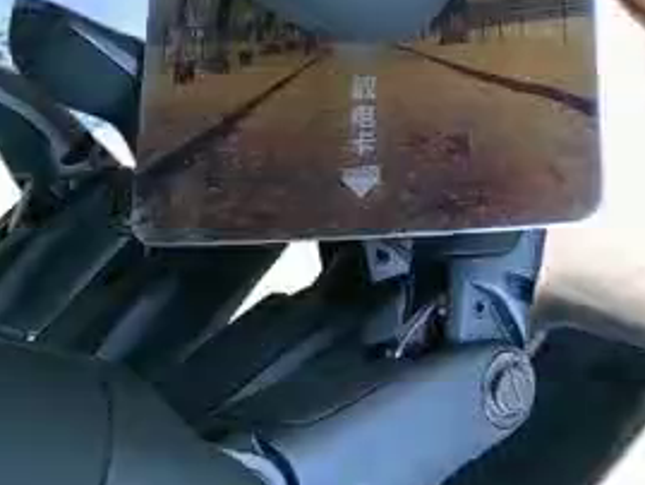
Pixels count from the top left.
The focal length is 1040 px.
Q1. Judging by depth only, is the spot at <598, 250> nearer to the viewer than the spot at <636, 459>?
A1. Yes.

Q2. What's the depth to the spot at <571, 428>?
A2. Looks like 381 mm.

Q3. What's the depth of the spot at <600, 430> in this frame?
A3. 386 mm.

